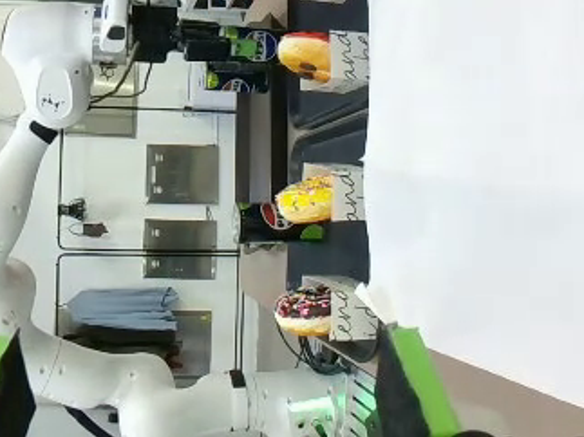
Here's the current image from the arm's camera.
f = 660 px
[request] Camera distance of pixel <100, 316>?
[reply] 377.4 cm
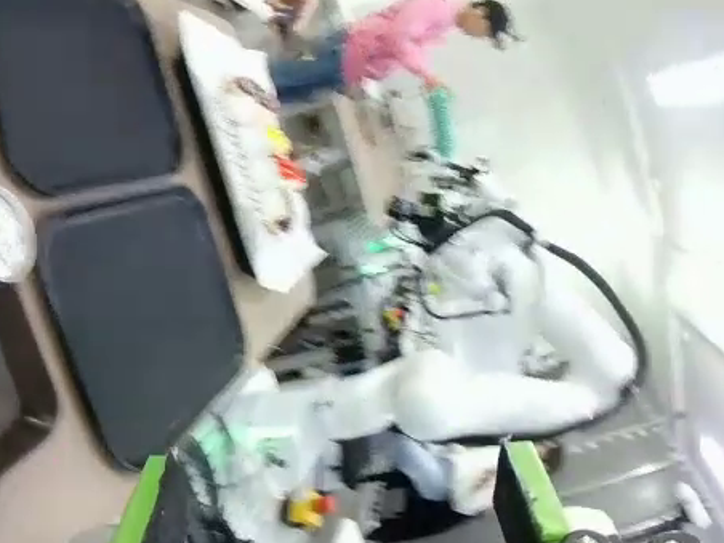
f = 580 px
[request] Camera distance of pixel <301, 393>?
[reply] 107.9 cm
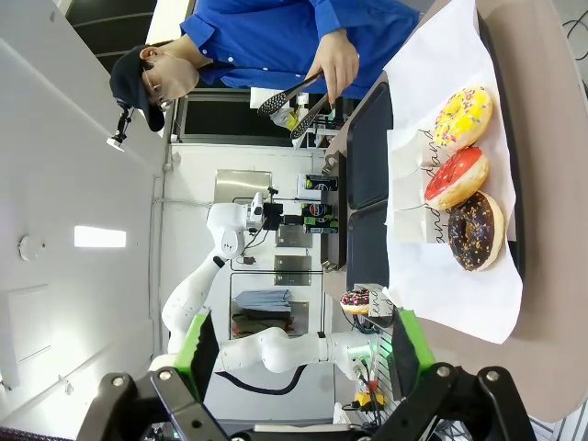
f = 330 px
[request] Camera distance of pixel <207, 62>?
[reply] 75.0 cm
